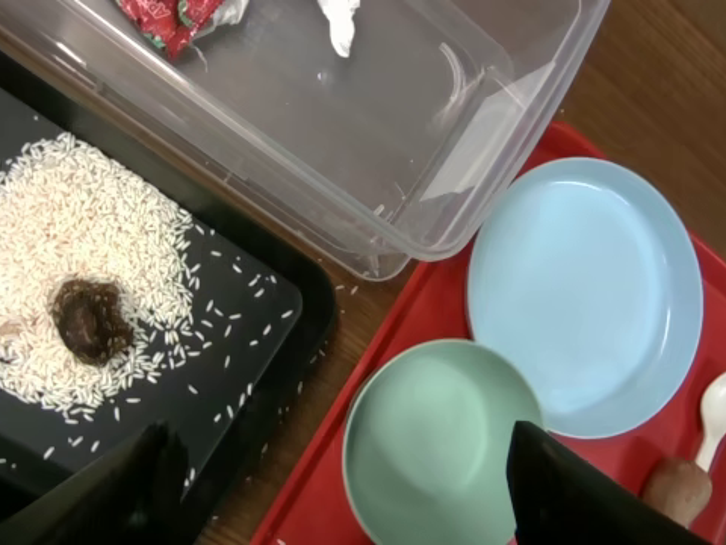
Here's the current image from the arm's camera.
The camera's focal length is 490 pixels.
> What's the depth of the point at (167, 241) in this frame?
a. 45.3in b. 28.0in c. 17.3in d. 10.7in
d
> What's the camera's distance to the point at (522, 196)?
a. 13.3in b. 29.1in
a
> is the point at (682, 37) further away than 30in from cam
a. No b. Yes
a
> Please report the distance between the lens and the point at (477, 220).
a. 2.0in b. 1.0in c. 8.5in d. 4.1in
c
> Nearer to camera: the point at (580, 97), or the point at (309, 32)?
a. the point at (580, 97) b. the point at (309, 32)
b
